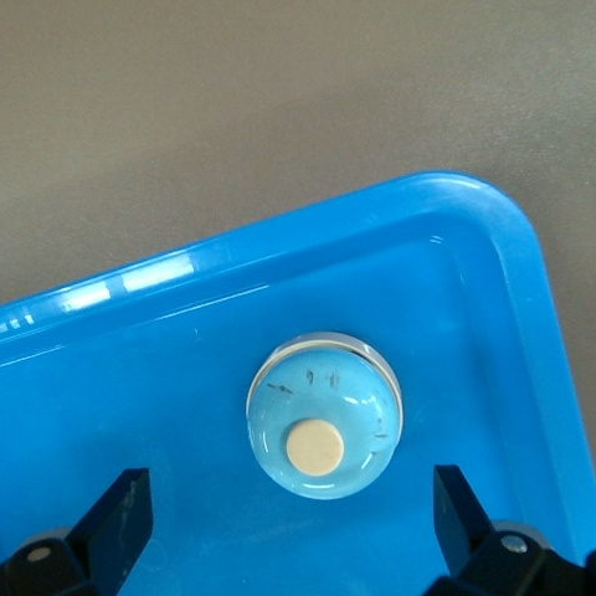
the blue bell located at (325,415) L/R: right
